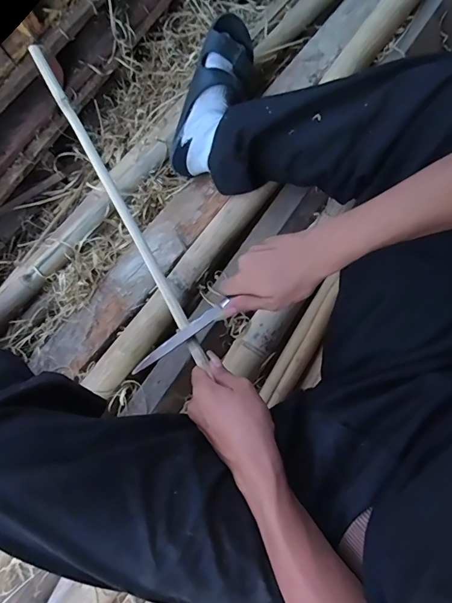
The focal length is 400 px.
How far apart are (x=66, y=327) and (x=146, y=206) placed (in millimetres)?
260

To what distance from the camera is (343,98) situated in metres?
0.486

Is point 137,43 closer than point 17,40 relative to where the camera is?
No

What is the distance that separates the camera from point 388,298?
1.398 ft

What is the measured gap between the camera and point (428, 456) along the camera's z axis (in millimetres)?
331

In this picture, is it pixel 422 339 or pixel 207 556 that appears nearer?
pixel 207 556

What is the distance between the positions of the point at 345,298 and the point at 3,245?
83.0 centimetres

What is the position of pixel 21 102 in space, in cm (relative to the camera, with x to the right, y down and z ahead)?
(-43.0, -41.8, 83.9)

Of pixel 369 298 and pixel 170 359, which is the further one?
pixel 170 359

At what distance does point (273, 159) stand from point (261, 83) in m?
0.300

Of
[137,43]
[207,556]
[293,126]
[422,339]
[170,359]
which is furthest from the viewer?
[137,43]

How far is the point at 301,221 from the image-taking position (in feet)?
2.079

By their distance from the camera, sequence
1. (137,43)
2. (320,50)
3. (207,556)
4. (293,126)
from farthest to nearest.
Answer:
(137,43), (320,50), (293,126), (207,556)

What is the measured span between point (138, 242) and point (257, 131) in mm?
219

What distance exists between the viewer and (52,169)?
0.924 meters

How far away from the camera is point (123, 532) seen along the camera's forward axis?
30.9cm

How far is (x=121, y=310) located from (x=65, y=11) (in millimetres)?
628

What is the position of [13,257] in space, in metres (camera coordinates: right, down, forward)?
(-0.502, -0.105, 0.942)

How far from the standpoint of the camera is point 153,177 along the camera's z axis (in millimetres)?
728

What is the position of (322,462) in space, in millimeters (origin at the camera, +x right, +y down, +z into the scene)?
(92, 154, 379)

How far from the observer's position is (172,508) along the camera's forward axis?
333 mm

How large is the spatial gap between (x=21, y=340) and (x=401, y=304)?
24.76 inches

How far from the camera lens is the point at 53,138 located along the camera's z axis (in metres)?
0.900
